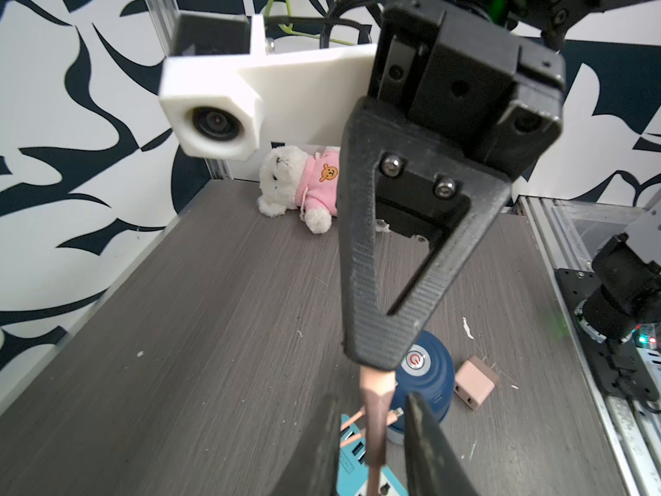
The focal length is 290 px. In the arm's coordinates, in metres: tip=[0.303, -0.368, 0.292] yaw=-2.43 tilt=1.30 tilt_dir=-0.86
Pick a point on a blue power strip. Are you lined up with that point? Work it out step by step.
Blue power strip: at (352, 479)
Going straight down, the gripper lands at: (368, 409)
Offset right in the picture ≈ -0.012 m
Offset up in the picture ≈ 0.027 m, after correcting for the viewing angle (in raw pixels, the point is below the landing spot)
Picture right, in the arm's axes = (cos(yaw), sin(yaw)) = (cos(-2.43), sin(-2.43)) = (-0.757, -0.653)
Picture up, in the arm's axes = (-sin(yaw), cos(yaw)) = (0.653, -0.757)
Move = offset right × picture right + offset up × picture up = -0.012 × (-0.757, -0.653) + 0.027 × (0.653, -0.757) = (0.027, -0.013) m
New position = tip + move = (0.303, -0.368) + (0.027, -0.013) = (0.330, -0.381) m
Distance to move = √(0.027² + (-0.013)²) = 0.030 m
Lined up (within 0.02 m)? 0.030 ≥ 0.02, so no
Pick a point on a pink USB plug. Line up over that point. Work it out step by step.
Pink USB plug: at (476, 379)
Going straight down, the gripper lands at: (368, 409)
Offset right in the picture ≈ 0.138 m
Offset up in the picture ≈ 0.124 m
Picture right, in the arm's axes = (cos(yaw), sin(yaw)) = (cos(-2.43), sin(-2.43)) = (-0.757, -0.653)
Picture up, in the arm's axes = (-sin(yaw), cos(yaw)) = (0.653, -0.757)
Move = offset right × picture right + offset up × picture up = 0.138 × (-0.757, -0.653) + 0.124 × (0.653, -0.757) = (-0.023, -0.184) m
New position = tip + move = (0.303, -0.368) + (-0.023, -0.184) = (0.280, -0.552) m
Distance to move = √((-0.023)² + (-0.184)²) = 0.185 m
Lined up already (within 0.02 m)? 0.185 ≥ 0.02, so no
